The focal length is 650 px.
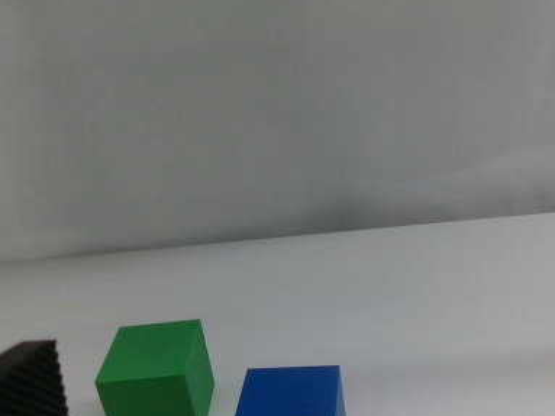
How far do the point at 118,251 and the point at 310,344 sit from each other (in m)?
0.244

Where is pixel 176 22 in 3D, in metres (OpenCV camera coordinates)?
(-0.079, -0.145, 0.520)

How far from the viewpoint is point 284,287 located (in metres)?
0.515

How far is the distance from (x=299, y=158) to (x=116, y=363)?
0.862ft

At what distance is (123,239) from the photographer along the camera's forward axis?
0.612 m

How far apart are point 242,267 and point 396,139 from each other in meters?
0.172

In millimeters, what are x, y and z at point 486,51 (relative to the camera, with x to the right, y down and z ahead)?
(171, -129, 532)

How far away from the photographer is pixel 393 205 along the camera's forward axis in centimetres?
59.6

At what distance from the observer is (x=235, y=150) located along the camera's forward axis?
571 millimetres

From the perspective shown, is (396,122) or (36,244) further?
(36,244)

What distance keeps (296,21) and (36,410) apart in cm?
45.0

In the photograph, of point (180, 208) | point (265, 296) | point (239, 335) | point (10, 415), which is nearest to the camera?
point (10, 415)

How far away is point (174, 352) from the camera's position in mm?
376

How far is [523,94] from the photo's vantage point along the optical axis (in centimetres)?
55.0

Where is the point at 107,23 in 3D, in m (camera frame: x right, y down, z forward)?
(-0.132, -0.143, 0.521)

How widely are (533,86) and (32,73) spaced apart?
414 millimetres

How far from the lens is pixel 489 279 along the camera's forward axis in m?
0.484

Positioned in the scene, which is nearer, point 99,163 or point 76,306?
point 76,306

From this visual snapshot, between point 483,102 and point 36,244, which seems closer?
point 483,102

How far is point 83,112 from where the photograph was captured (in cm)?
55.6

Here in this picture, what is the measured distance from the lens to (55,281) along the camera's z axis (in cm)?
58.0

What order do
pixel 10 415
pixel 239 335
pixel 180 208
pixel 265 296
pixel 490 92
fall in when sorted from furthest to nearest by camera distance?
pixel 180 208 → pixel 490 92 → pixel 265 296 → pixel 239 335 → pixel 10 415

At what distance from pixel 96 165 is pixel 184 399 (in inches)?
10.90
